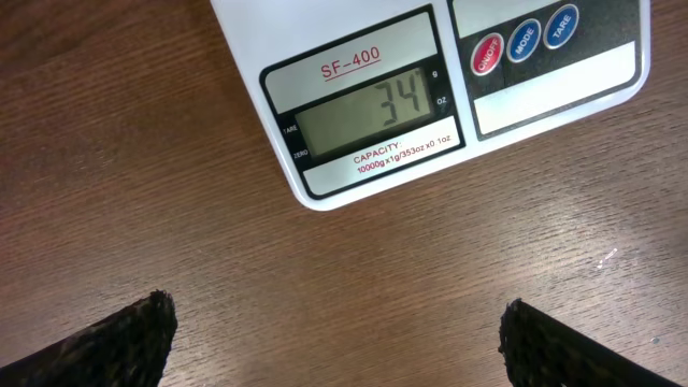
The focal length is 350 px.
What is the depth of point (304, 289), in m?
0.176
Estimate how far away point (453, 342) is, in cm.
18.4
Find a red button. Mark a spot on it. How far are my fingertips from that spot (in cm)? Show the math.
Where the fingertips would meet: pixel (341, 318), depth ≈ 9.5 cm
Red button: pixel (488, 52), depth ≈ 13.3 cm
Forward = object depth − fingertip depth = 13.3 − 9.5 = 3.8 cm
Right of the fingertips ≈ 5.6 cm
Down from the fingertips ≈ -8.9 cm
Straight-line distance = √(forward² + right² + down²) = √(3.8² + 5.6² + (-8.9)²) = 11.2 cm
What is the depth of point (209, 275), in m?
0.173
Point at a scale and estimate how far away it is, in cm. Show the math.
Location: (400, 86)
Opposite edges: (255, 105), (613, 105)
Size in the image = 613 − 255 = 358 px
Physical size ≈ 14.6 cm
Distance = focal length × physical size / size in the image = 350 × 14.6 / 358 = 14.3 cm
